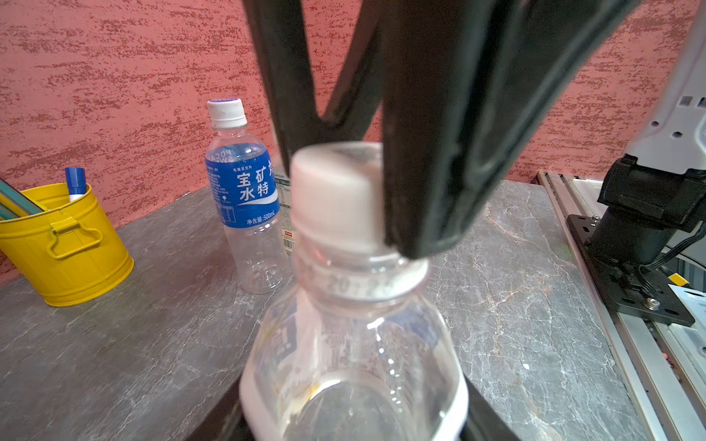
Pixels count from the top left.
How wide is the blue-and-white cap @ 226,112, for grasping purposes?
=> It measures about 3.0 cm.
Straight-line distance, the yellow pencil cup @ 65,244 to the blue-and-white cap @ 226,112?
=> I get 24.4 cm.
